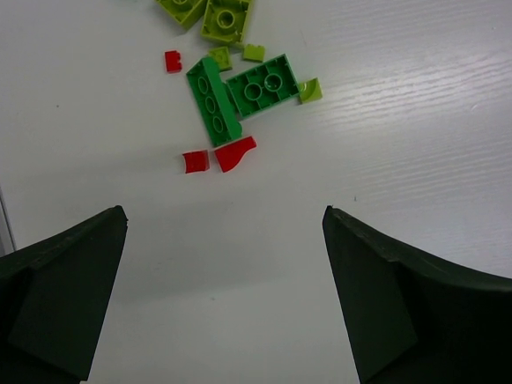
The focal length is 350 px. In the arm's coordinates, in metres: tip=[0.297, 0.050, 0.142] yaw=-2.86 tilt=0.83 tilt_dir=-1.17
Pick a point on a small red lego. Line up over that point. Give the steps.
Small red lego: at (174, 62)
Going straight down, the gripper lands at: (250, 186)
Gap right in the picture: about -0.059 m
Gap up in the picture: about 0.100 m
Picture right, in the arm's axes = (cos(yaw), sin(yaw)) = (cos(-2.86), sin(-2.86)) = (-0.961, -0.278)
Picture up, in the arm's axes = (-sin(yaw), cos(yaw)) = (0.278, -0.961)
Move = gap right * picture right + gap up * picture up = -0.059 * (-0.961, -0.278) + 0.100 * (0.278, -0.961) = (0.084, -0.080) m
New position = tip + move = (0.297, 0.050) + (0.084, -0.080) = (0.381, -0.030) m
Distance to move = sqrt(0.084^2 + (-0.080)^2) = 0.116 m
Lined up to begin with (within 0.02 m)? 0.116 >= 0.02, so no
